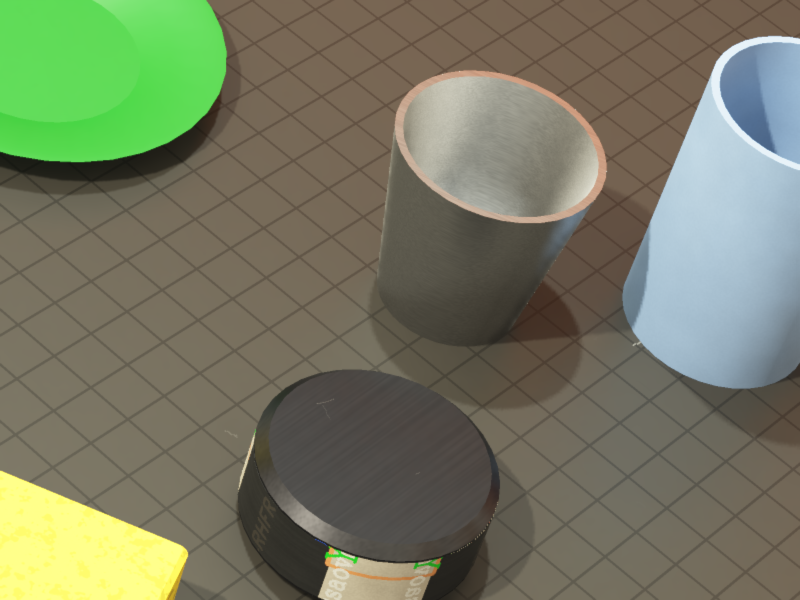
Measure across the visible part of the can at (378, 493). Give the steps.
True size ≈ 8.4 cm
Edges: (249, 451), (487, 530)
Apparent size = √((487 − 249)² + (530 − 451)²) = 251 px
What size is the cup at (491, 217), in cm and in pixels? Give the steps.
True size ≈ 9.8 cm
Edges: (477, 345), (508, 76)
Apparent size = √((508 − 477)² + (345 − 76)²) = 271 px
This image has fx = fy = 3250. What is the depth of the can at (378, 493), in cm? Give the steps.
Distance = focal length × true size / apparent size = 3250 × 8.4 / 251 = 108.8 cm
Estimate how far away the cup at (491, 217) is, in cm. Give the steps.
Distance = focal length × true size / apparent size = 3250 × 9.8 / 271 = 117.5 cm
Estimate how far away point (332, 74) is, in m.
1.273
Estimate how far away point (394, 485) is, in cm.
108.0
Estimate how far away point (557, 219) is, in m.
1.130
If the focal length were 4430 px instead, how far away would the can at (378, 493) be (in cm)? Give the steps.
Distance = focal length × true size / apparent size = 4430 × 8.4 / 251 = 148.3 cm
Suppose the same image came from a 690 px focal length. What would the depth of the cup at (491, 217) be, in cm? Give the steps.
Distance = focal length × true size / apparent size = 690 × 9.8 / 271 = 25.0 cm
